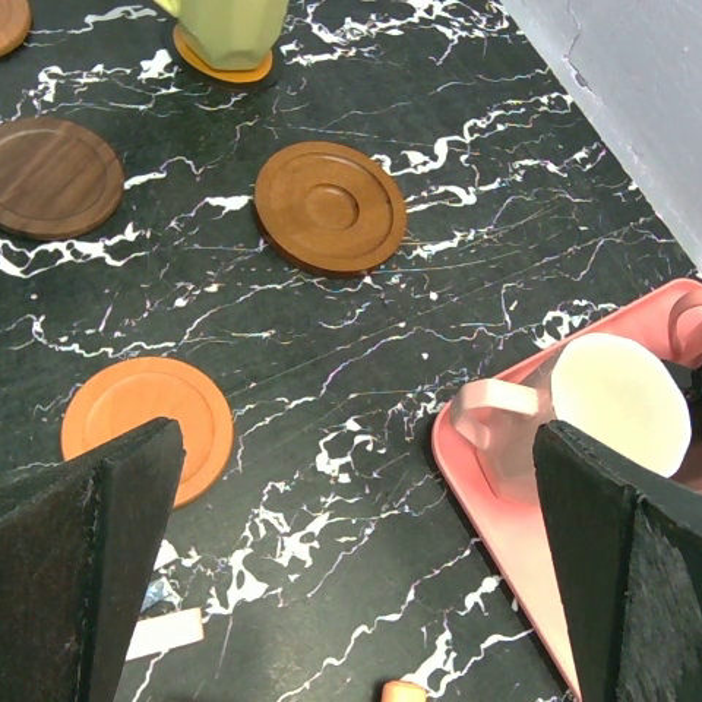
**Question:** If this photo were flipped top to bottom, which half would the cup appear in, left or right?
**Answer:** right

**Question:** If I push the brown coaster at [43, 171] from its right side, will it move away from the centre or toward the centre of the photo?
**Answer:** away from the centre

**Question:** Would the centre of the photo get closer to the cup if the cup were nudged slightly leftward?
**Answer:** yes

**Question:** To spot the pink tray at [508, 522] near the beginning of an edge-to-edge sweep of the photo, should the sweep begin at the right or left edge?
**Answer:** right

